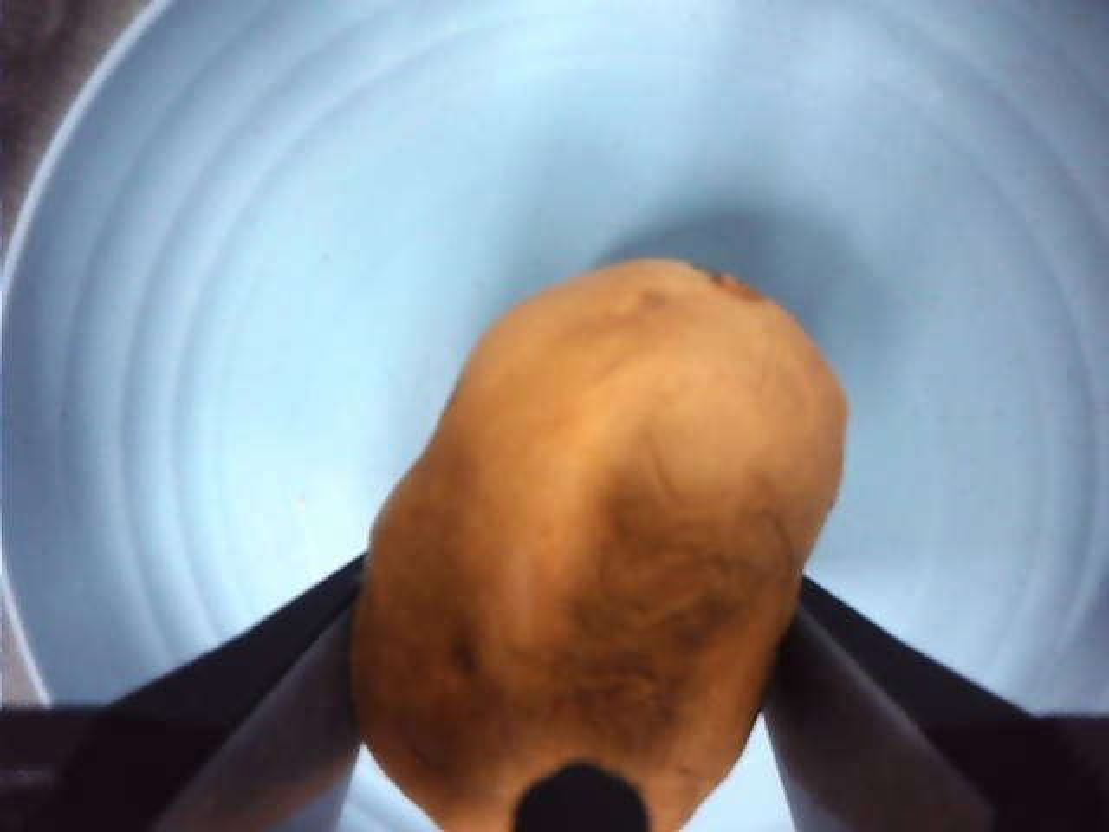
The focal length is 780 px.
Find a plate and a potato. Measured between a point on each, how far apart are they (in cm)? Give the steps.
Plate: pixel (208, 347), depth ≈ 13.8 cm
Potato: pixel (607, 538), depth ≈ 7.9 cm
Offset in the image plane ≈ 7.2 cm
Depth offset = 13.8 - 7.9 = 5.9 cm
Straight-line distance = sqrt(offset in the image plane^2 + depth offset^2) = sqrt(7.2^2 + 5.9^2) = 9.3 cm
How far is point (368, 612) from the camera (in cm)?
9.8
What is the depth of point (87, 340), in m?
0.131
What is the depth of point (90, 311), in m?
0.130
